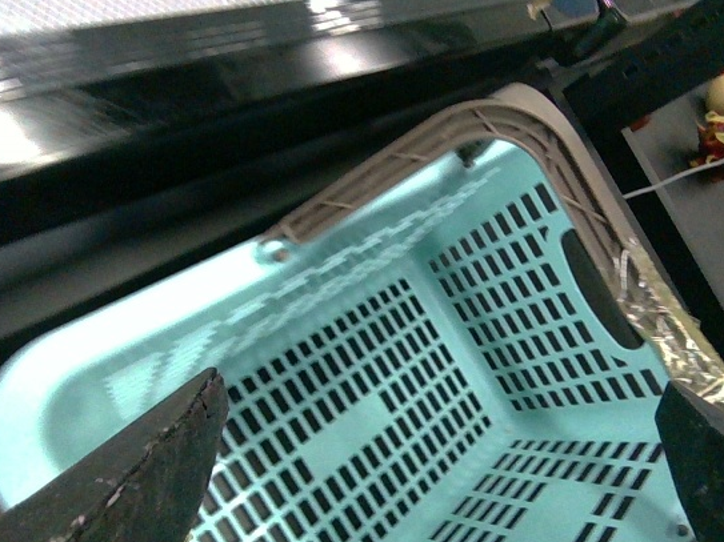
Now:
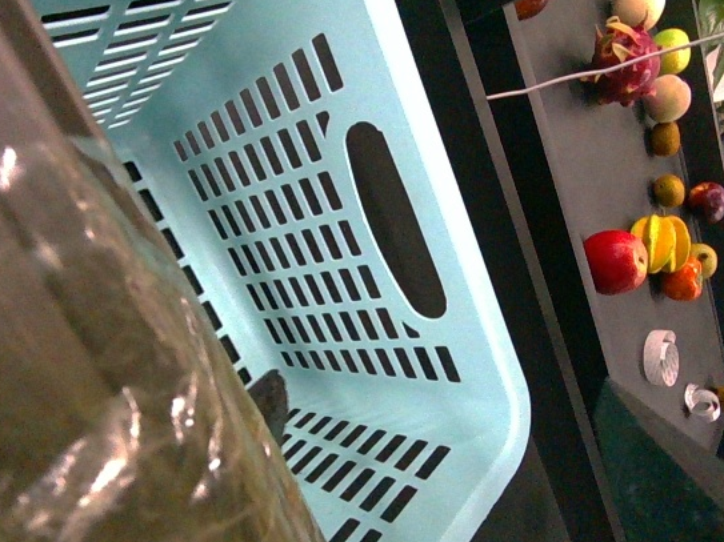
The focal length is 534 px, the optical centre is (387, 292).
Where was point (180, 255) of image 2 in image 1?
[437, 337]
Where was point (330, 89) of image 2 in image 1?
[547, 212]
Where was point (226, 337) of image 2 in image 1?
[471, 393]
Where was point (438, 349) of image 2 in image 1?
[642, 372]
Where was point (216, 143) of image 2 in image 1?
[463, 257]
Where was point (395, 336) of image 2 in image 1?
[607, 368]
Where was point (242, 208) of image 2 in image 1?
[481, 297]
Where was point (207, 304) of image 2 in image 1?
[457, 370]
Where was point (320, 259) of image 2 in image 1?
[544, 322]
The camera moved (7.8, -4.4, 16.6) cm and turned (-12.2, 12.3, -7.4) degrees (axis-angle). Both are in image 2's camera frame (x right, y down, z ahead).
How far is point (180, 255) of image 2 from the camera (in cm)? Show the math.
Match in image 1: (437, 337)
Lens distortion: small
Corrected for the turn = (437, 337) rotated by (12.2, -12.3, 7.4) degrees = (323, 221)
Parallax in x = 323 - 180 = 143 px
Pixels from centre = 323 - 387 = -64 px
Depth = (focal length · move right - pixels from centre · move ahead) / parallax = (534 · 7.8 - (-64) · 16.6) / 143 = (4165.2 - (-1062.4)) / 143 = 5227.6 / 143 = 36.6 cm
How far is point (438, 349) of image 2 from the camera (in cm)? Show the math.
Match in image 1: (642, 372)
Lens distortion: small
Corrected for the turn = (642, 372) rotated by (12.2, -12.3, 7.4) degrees = (506, 278)
Parallax in y = 278 - 349 = -71 px
Pixels from centre = 278 - 292 = -14 px
Depth = (focal length · move down - pixels from centre · move ahead) / parallax = (534 · (-4.4) - (-14) · 16.6) / (-71) = (-2349.6 - (-232.4)) / (-71) = -2117.2 / (-71) = 29.8 cm
